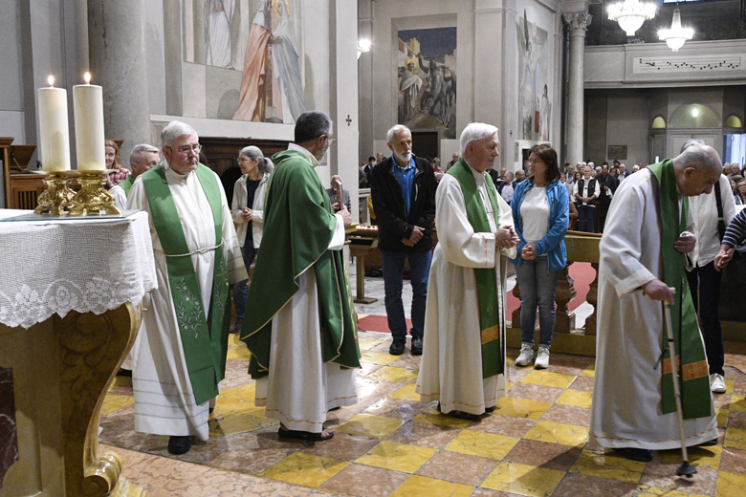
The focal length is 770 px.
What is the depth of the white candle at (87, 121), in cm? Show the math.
Edges: (87, 82), (92, 170)
Real span ≈ 25.6 cm
Apparent span = √((92 - 87)² + (170 - 82)²) = 88 px
Depth = focal length × real span / apparent span = 770 × 25.6 / 88 = 224.0 cm
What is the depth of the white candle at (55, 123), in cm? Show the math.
Edges: (51, 75), (56, 171)
Real span ≈ 27.7 cm
Apparent span = √((56 - 51)² + (171 - 75)²) = 96 px
Depth = focal length × real span / apparent span = 770 × 27.7 / 96 = 222.2 cm
